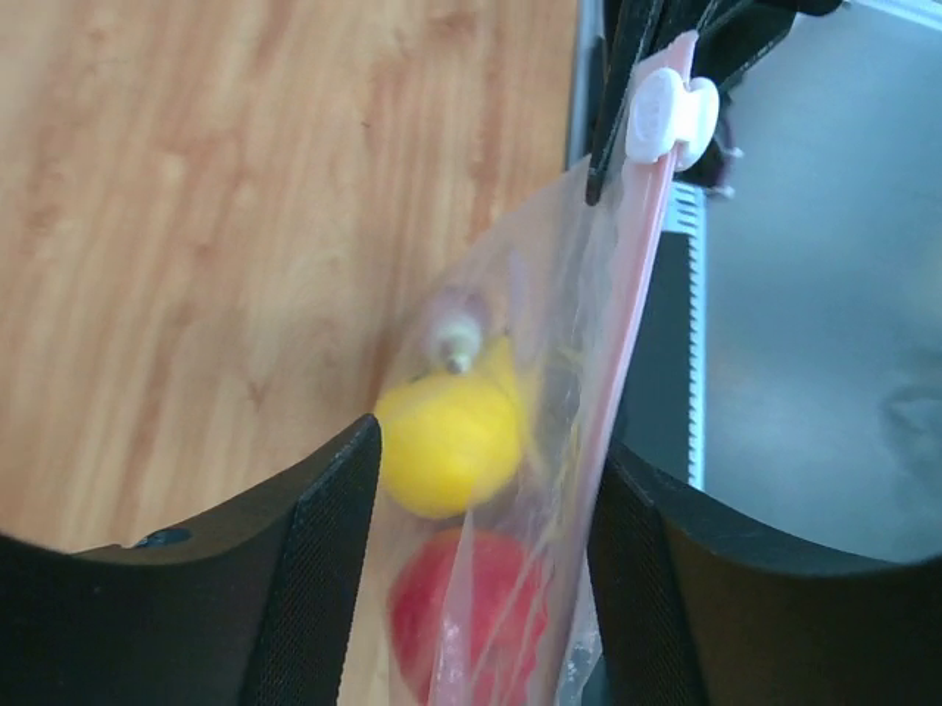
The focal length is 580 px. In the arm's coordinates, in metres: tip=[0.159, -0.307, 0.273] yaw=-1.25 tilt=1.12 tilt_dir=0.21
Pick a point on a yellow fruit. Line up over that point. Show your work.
Yellow fruit: pixel (449, 478)
Where the gripper would land: (412, 466)
Offset right in the image ≈ 0.017 m
Offset up in the image ≈ -0.006 m
Image right, in the arm's axes = (cos(yaw), sin(yaw)) = (cos(-1.25), sin(-1.25)) = (0.315, -0.949)
Image up, in the arm's axes = (-sin(yaw), cos(yaw)) = (0.949, 0.315)
Move = offset right * image right + offset up * image up = 0.017 * (0.315, -0.949) + (-0.006) * (0.949, 0.315) = (0.000, -0.018) m
Goal = tip + move = (0.159, -0.307) + (0.000, -0.018) = (0.159, -0.325) m
Length of the move = sqrt(0.000^2 + (-0.018)^2) = 0.018 m
Already lined up (within 0.02 m)? 0.018 < 0.02, so yes
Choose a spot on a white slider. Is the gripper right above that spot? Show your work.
White slider: pixel (668, 116)
Where the gripper would land: (412, 466)
Offset right in the image ≈ 0.015 m
Offset up in the image ≈ 0.045 m
Image right, in the arm's axes = (cos(yaw), sin(yaw)) = (cos(-1.25), sin(-1.25)) = (0.315, -0.949)
Image up, in the arm's axes = (-sin(yaw), cos(yaw)) = (0.949, 0.315)
Move = offset right * image right + offset up * image up = 0.015 * (0.315, -0.949) + 0.045 * (0.949, 0.315) = (0.047, 0.000) m
Goal = tip + move = (0.159, -0.307) + (0.047, 0.000) = (0.206, -0.307) m
Length of the move = sqrt(0.047^2 + 0.000^2) = 0.047 m
Lined up (within 0.02 m)? 0.047 >= 0.02, so no
